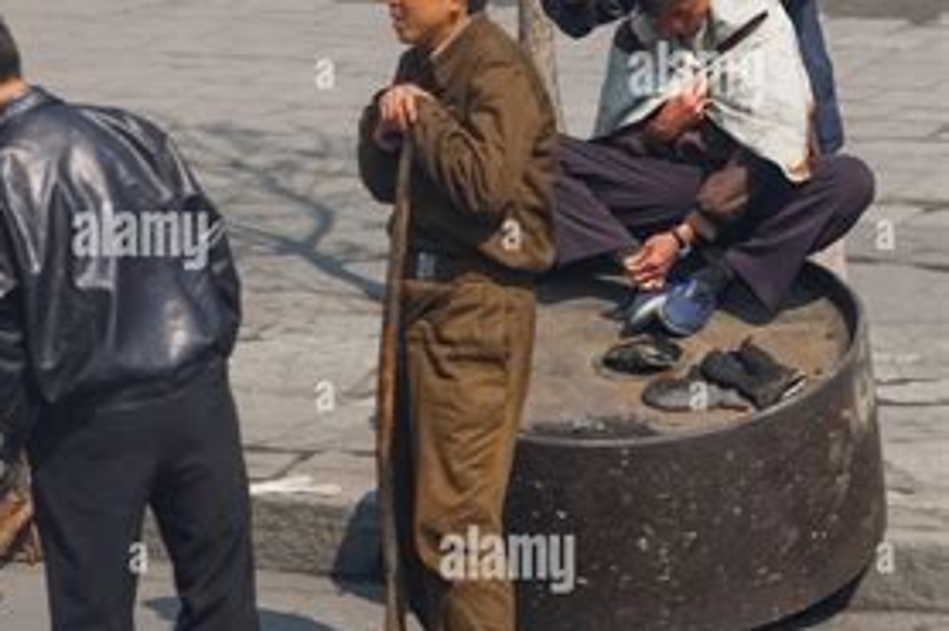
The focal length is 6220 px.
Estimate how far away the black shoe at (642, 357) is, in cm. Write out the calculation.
Edge pixels: (602, 354), (683, 354)
Actual size across the line of sight: about 18.8 cm
Size in pixels = 683 - 602 = 81 px
Distance from the camera = focal length * actual size / size in pixels = 6220 * 18.8 / 81 = 1443.7 cm
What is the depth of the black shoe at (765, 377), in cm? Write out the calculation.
Edge pixels: (749, 336), (782, 402)
Actual size across the line of sight: about 16.7 cm
Size in pixels = sqrt((782 - 749)^2 + (402 - 336)^2) = 74 px
Distance from the camera = focal length * actual size / size in pixels = 6220 * 16.7 / 74 = 1403.7 cm
